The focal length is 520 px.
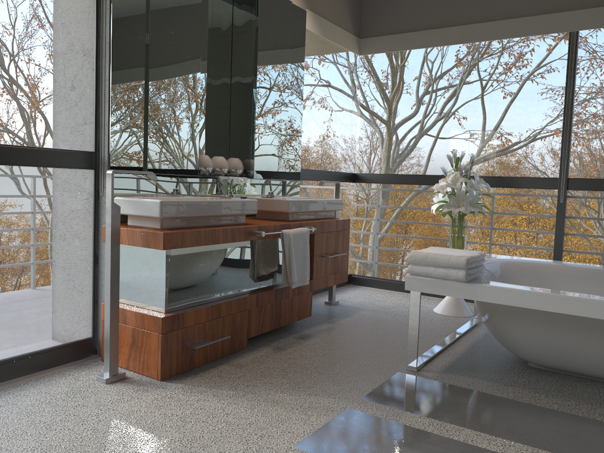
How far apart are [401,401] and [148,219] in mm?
1480

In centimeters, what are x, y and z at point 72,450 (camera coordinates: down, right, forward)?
(80, -80, 182)

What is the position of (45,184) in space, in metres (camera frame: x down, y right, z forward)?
(-1.47, -10.41, 21.19)

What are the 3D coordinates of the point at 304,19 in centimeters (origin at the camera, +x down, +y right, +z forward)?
(-158, 2, 408)

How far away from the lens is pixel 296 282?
3245 mm

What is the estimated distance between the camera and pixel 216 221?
113 inches

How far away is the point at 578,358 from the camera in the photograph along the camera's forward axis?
2.62 m

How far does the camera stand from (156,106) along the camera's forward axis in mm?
2903

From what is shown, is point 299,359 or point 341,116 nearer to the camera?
point 299,359

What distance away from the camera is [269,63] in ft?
12.2

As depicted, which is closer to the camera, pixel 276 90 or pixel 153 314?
pixel 153 314

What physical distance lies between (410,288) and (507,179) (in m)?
2.01

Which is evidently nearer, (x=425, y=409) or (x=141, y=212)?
(x=425, y=409)

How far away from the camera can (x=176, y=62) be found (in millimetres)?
3002

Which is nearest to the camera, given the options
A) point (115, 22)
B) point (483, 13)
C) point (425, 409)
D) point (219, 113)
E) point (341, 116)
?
point (425, 409)

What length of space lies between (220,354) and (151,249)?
706 millimetres

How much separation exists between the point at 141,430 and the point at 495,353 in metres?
2.08

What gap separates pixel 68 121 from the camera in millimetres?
6479

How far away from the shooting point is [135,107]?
9.21 ft

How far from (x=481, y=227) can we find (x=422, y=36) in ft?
13.4

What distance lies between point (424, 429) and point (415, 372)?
25.7 inches

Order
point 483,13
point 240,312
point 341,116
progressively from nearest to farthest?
point 240,312, point 483,13, point 341,116

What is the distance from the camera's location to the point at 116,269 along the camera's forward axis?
2441mm
